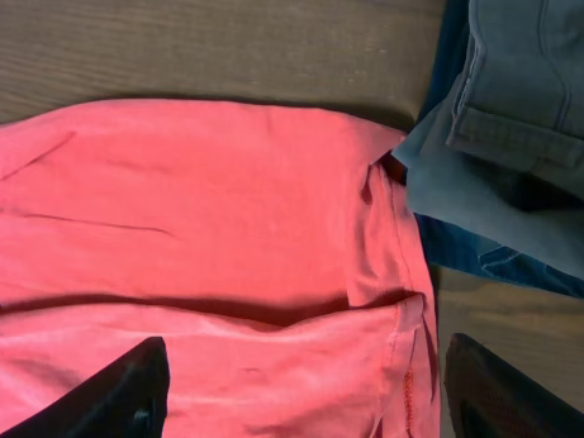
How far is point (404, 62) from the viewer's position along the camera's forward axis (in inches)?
10.81

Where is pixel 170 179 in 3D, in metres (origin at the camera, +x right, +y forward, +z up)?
(-0.089, 0.306, 0.029)

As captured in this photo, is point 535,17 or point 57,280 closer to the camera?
point 535,17

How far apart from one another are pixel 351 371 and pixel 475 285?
4.02 inches

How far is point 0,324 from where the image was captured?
12.60 inches

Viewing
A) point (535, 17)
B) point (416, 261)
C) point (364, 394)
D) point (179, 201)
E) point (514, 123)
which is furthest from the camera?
point (179, 201)

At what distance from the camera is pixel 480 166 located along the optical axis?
0.177 metres

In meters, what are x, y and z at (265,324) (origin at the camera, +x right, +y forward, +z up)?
(-0.018, 0.290, -0.074)

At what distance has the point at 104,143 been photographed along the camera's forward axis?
316 mm

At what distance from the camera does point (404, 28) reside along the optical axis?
0.274 meters

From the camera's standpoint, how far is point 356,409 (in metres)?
0.282

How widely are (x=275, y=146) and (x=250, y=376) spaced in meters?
0.164

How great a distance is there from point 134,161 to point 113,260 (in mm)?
76

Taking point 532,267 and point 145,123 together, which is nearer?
point 532,267

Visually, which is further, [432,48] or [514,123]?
[432,48]

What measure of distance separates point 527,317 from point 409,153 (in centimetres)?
14.2

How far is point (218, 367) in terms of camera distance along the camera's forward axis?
0.975 ft

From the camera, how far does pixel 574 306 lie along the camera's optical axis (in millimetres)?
257

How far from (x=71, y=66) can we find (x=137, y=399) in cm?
31.7

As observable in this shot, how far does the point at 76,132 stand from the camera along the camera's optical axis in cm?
32.0

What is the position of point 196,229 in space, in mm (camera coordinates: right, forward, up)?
(-69, 303, -8)

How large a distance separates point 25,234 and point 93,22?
17.3cm

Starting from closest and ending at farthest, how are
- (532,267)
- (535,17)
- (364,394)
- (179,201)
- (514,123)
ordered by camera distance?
(514,123), (535,17), (532,267), (364,394), (179,201)
